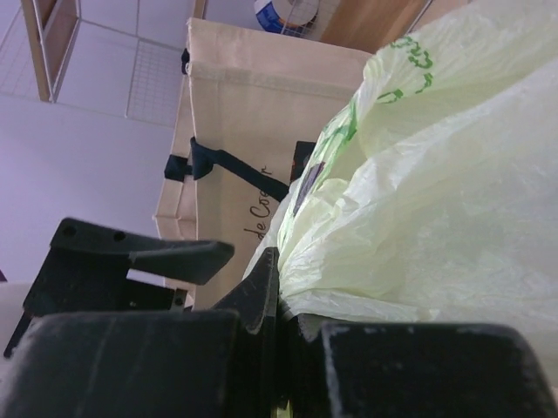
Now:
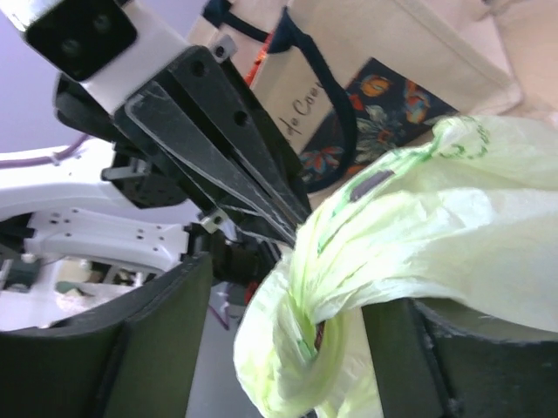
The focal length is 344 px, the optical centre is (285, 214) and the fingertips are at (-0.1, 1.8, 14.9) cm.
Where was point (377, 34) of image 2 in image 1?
[290, 121]
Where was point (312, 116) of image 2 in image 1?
[272, 214]
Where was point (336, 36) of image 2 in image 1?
[256, 139]
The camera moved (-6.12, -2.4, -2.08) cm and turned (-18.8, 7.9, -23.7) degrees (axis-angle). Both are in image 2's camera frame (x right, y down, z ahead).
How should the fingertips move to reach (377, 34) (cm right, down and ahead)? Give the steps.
Same point in image 1: (290, 121)
Lens distortion: small
Without the rotation = (290, 121) rotated by (18.8, -7.9, 23.7) degrees = (309, -12)
Shift in x = 309 - 377 = -68 px
Pixels from centre = 309 - 285 = 24 px
Depth = (focal length * move right - pixels from centre * move ahead) / shift = (344 * (-6.12) - 24 * (-2.08)) / (-68) = (-2105.28 - (-49.92)) / (-68) = -2055.36 / (-68) = 30.2 cm
Right of the camera ≈ 8.2 cm
Down from the camera ≈ -16.0 cm
From the fingertips = (right, down, depth) - fingertips = (8.2, -16.0, 30.2) - (-0.1, 1.8, 14.9) = (8.3, -17.8, 15.3) cm
Would closing now pinch that exact spot? no
